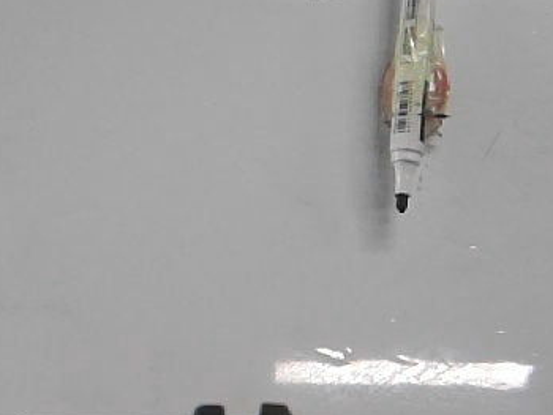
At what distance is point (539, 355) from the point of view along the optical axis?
33.5 cm

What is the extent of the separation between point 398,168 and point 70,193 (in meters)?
0.143

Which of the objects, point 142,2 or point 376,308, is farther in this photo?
point 142,2

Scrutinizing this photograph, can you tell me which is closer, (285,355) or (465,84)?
(285,355)

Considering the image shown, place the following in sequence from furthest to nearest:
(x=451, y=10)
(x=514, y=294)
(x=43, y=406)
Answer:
(x=451, y=10) → (x=514, y=294) → (x=43, y=406)

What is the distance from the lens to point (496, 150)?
1.179 feet

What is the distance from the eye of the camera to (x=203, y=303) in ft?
1.084

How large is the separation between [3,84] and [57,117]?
0.029m

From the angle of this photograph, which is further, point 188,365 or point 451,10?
point 451,10

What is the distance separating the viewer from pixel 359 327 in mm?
333

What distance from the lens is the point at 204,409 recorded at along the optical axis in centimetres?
10.7

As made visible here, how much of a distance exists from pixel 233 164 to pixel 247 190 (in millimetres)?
13

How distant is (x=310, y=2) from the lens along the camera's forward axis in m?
0.374

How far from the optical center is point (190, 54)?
362 mm

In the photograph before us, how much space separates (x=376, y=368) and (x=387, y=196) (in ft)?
0.250

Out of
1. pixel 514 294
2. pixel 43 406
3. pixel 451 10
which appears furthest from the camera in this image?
pixel 451 10

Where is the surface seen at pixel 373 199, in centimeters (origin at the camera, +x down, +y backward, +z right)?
(-0.3, -34.9, 4.3)

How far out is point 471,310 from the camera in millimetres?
338

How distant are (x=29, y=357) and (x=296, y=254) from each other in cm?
12.1

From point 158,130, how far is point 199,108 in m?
0.021

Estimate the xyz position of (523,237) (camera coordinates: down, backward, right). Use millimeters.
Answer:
(13, -349, 109)

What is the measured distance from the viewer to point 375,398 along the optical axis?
32.6cm

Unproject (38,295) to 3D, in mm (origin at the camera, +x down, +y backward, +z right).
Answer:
(38, -326, -101)
